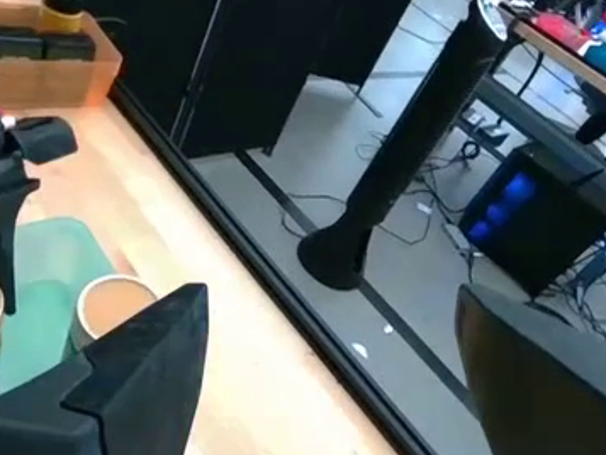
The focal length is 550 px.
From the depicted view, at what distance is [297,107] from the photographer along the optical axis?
2743mm

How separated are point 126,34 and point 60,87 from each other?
3.129 feet

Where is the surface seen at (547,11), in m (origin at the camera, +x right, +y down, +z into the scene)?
(1.133, -1.007, 2.556)

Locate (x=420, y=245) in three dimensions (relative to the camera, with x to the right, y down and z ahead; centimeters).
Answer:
(48.3, 7.2, 231.3)

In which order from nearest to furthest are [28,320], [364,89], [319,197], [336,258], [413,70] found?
[28,320]
[336,258]
[319,197]
[364,89]
[413,70]

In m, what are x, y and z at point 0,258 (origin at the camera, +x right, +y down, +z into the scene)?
(-0.164, 0.017, 0.291)

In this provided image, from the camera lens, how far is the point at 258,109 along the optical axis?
2.033 m

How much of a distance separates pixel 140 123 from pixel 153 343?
634 mm

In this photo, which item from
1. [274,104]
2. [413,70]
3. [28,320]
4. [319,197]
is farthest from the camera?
[413,70]

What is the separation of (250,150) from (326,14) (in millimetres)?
630

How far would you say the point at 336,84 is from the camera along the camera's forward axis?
3152mm

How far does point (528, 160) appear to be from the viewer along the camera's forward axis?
2280 millimetres

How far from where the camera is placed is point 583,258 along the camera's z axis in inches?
96.26

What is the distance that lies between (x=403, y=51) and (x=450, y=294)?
2.424m

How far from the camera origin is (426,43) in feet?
14.505

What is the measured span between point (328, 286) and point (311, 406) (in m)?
1.394

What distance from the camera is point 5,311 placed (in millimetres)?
301

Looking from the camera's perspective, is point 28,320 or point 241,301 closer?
point 28,320

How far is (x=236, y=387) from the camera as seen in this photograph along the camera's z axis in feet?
1.579

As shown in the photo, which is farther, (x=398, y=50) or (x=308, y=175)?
(x=398, y=50)

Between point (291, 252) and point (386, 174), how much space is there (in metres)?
0.457

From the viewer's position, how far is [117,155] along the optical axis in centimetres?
62.5

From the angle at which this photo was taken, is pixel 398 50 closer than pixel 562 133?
No
